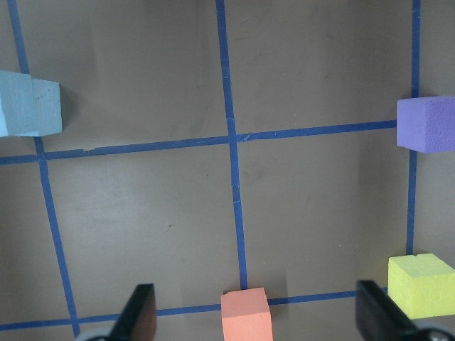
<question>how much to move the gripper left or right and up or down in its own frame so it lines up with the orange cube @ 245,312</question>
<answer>Right 0.008 m / down 0.148 m.</answer>
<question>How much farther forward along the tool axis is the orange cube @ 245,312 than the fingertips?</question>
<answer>0.241 m.</answer>
